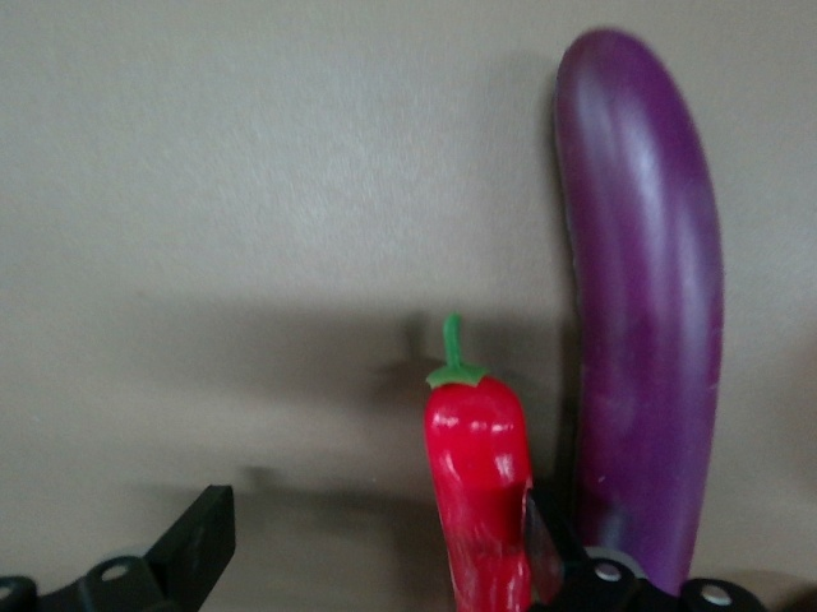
Operator: How far are the pincers' tips from the chili near (478, 491)? Use centimetres. No need to be exact. Leave out the unit.
Robot: 4
Operator: Aligning with the eggplant near (647, 306). Lateral correction? Vertical correction? Use centimetres. No need to be exact.
Robot: right by 8, then up by 7
Operator: How far does the eggplant near (647, 306) lie from the point of view of this shot? Use centimetres. No need to be exact. Leave out the unit.
Robot: 14
